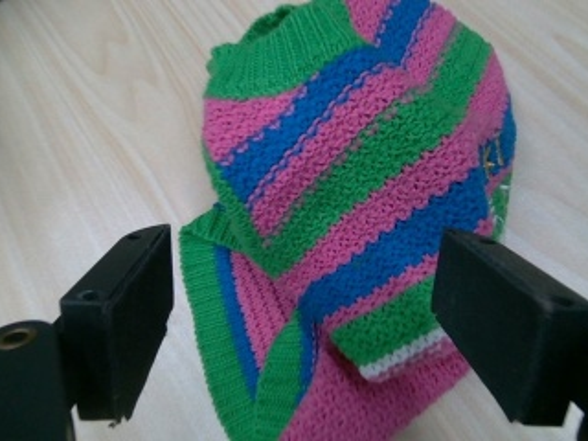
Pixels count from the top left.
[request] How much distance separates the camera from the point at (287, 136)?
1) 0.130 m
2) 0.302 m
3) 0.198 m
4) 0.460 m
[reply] 1
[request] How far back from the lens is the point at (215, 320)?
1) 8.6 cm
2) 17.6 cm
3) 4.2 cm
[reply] 2
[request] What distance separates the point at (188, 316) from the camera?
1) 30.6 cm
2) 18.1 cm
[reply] 2
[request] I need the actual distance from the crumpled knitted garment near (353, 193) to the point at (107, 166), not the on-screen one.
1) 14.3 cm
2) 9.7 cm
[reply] 1
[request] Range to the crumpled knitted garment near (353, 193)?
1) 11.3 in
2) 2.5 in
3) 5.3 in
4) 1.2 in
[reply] 3
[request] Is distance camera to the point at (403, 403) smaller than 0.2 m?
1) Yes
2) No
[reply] 1
